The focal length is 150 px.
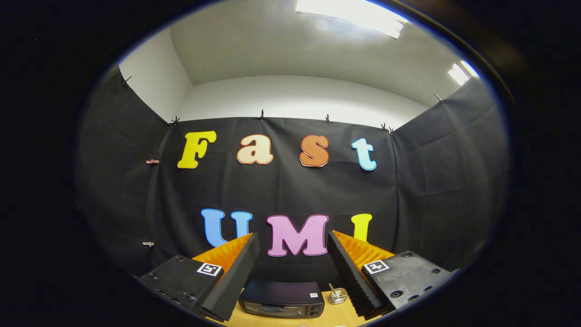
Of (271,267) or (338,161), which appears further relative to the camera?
(338,161)

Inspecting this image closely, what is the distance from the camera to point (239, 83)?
1442 millimetres

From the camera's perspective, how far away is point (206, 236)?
2.055 feet

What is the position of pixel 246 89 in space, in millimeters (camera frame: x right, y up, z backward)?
(-557, 1020, -1405)

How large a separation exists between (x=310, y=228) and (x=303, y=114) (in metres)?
1.108

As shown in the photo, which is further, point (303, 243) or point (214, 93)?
point (214, 93)

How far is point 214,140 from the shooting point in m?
0.819

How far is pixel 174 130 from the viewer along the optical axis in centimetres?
81.4

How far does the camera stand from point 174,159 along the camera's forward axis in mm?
747

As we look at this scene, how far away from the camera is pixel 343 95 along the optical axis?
144.3cm

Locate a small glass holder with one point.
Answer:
[337,296]

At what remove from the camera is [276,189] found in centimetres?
76.3

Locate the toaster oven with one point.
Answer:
(282, 299)

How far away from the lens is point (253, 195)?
2.428ft

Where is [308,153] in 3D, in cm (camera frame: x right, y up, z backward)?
(8.0, 8.2, -84.9)

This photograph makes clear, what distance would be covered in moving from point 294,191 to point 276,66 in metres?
1.699

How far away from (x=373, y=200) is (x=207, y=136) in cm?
115.8

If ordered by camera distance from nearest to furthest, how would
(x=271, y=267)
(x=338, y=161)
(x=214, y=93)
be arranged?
1. (x=271, y=267)
2. (x=338, y=161)
3. (x=214, y=93)

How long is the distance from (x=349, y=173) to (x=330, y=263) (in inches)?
24.77
